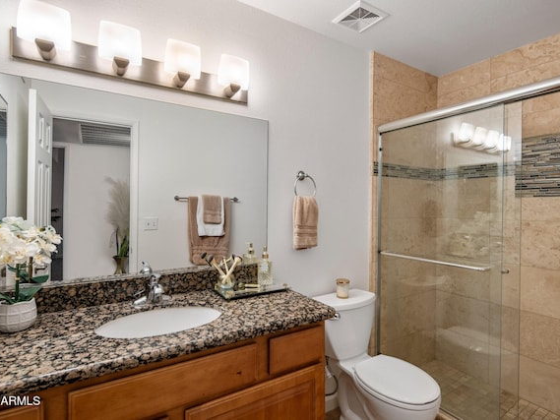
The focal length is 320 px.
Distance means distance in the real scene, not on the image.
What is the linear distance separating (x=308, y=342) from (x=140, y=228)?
2.95 ft

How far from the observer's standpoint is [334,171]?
2.06 m

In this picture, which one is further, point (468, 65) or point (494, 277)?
point (468, 65)

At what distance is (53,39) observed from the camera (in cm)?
125

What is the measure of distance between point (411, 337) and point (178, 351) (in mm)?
1861

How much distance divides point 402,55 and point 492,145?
3.17 feet

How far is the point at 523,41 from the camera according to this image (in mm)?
2074

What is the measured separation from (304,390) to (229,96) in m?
1.41

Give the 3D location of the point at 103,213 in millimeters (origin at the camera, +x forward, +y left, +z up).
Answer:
(1384, 766, -17)

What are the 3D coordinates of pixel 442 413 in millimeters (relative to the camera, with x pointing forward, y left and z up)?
(1948, -1012, -1267)

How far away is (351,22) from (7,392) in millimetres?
2153

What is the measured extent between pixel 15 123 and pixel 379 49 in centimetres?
212

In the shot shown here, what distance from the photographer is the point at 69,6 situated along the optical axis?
1312mm

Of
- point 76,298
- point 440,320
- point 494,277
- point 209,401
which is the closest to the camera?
point 209,401

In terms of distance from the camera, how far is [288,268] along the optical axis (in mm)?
1873

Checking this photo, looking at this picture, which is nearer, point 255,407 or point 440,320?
point 255,407

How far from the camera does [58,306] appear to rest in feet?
4.15

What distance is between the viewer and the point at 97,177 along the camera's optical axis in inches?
53.8

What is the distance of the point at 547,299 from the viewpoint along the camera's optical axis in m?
2.01

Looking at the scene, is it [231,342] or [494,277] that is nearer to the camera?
[231,342]

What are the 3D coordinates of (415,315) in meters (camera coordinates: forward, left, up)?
(2.25, -0.98, -0.76)

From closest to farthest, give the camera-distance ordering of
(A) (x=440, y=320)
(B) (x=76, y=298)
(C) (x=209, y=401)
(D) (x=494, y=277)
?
1. (C) (x=209, y=401)
2. (B) (x=76, y=298)
3. (D) (x=494, y=277)
4. (A) (x=440, y=320)

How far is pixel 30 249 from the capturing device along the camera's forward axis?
1057 millimetres
